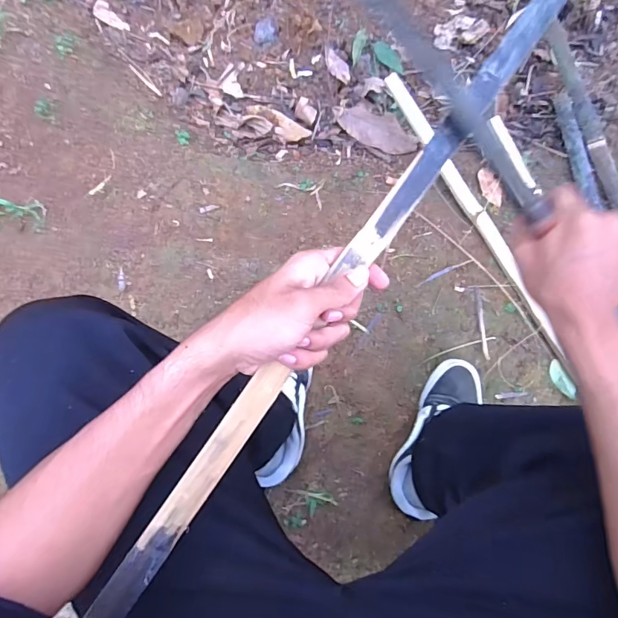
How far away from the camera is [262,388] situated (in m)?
0.33

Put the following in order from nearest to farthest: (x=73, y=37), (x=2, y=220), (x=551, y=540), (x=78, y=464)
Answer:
(x=78, y=464)
(x=551, y=540)
(x=2, y=220)
(x=73, y=37)

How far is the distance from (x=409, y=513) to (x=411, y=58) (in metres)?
0.88

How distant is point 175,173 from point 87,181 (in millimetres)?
170

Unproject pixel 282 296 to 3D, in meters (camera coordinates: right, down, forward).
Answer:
(-0.017, -0.008, 0.298)

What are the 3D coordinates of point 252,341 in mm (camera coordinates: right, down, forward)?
(-38, 23, 299)

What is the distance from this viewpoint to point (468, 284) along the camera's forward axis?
81.0 centimetres

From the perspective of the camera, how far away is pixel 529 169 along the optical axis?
849 millimetres

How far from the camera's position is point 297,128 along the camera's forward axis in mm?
927

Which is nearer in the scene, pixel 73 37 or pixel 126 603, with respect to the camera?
pixel 126 603

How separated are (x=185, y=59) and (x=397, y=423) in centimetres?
90.7

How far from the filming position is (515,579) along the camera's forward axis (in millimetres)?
350

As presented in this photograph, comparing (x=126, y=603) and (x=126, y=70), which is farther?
(x=126, y=70)

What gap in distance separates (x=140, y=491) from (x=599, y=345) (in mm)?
364

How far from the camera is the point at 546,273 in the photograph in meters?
0.35

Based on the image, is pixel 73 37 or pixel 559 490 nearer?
pixel 559 490

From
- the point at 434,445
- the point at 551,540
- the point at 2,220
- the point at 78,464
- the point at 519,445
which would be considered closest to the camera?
the point at 78,464

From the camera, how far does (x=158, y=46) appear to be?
3.313 ft

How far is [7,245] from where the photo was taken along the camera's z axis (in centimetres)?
84.5

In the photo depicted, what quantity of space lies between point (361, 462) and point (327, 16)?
35.99 inches

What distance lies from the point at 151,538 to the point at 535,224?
381mm

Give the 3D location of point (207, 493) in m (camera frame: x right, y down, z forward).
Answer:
(-0.074, 0.136, 0.321)

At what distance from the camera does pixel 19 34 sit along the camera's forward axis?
3.030 ft
